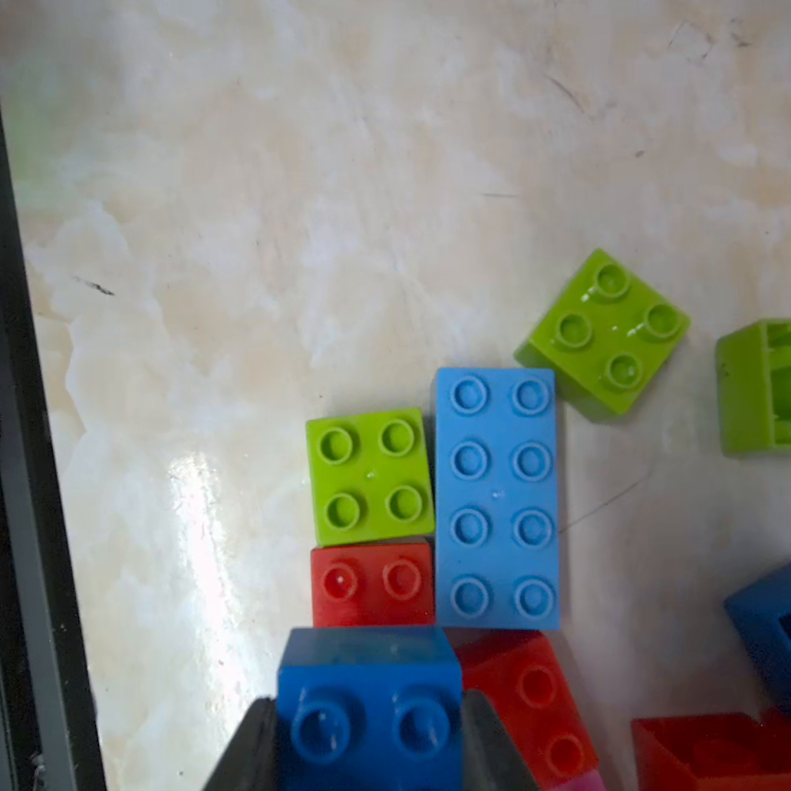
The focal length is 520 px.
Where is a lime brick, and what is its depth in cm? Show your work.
Position in the image: (370, 476)
Opposite edges: (312, 484), (429, 470)
Apparent size = √((429 − 312)² + (484 − 470)²) = 118 px
True size ≈ 3.1 cm
Distance = focal length × true size ÷ apparent size = 520 × 3.1 ÷ 118 = 13.7 cm
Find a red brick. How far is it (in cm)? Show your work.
Position in the image: (370, 583)
Opposite edges: (311, 586), (432, 583)
Apparent size = √((432 − 311)² + (586 − 583)²) = 121 px
True size ≈ 3.1 cm
Distance = focal length × true size ÷ apparent size = 520 × 3.1 ÷ 121 = 13.3 cm
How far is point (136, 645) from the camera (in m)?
0.154
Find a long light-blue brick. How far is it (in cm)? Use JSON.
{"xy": [497, 500], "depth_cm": 13.4}
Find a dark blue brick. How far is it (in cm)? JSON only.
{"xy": [370, 756], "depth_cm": 8.4}
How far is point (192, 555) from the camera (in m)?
0.157
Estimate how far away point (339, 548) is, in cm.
13.6
